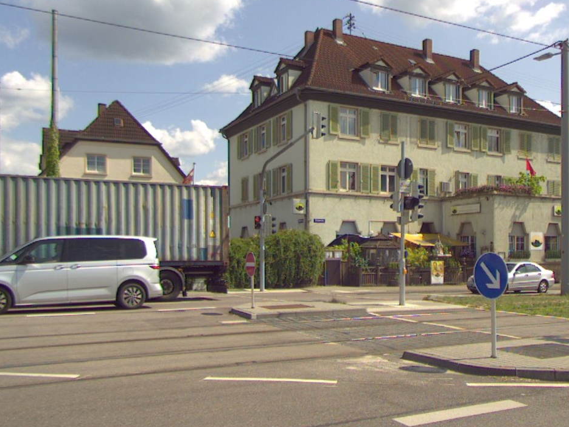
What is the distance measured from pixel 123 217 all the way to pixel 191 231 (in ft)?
7.15

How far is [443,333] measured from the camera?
10.4m

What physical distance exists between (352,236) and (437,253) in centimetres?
471

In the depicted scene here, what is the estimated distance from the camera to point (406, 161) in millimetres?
36043

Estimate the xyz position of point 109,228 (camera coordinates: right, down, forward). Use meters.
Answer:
(-5.33, 0.46, 18.90)

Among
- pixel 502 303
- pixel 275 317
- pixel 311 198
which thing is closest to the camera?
pixel 275 317

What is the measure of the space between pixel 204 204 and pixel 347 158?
15657mm

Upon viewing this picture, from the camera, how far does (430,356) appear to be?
769 centimetres

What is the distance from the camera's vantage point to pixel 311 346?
30.4 ft

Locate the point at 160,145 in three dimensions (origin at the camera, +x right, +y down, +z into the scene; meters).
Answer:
(-9.57, -5.06, 48.18)

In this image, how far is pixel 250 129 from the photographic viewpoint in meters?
40.4

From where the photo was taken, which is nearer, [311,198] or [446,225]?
[311,198]

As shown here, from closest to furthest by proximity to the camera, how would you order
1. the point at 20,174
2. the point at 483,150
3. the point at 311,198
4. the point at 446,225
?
the point at 20,174 → the point at 311,198 → the point at 446,225 → the point at 483,150

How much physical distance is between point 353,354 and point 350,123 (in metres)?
27.5

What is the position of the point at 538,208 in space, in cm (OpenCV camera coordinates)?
(1508, -30, 3451)

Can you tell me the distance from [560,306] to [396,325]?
670 cm

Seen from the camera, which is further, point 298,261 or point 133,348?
point 298,261

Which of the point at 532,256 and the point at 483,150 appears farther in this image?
the point at 483,150

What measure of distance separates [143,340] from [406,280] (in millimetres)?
22114

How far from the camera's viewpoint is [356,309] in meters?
14.8

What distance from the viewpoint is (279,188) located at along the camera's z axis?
121 ft

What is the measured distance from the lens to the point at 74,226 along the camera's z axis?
1857 centimetres

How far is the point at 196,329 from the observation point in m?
11.3
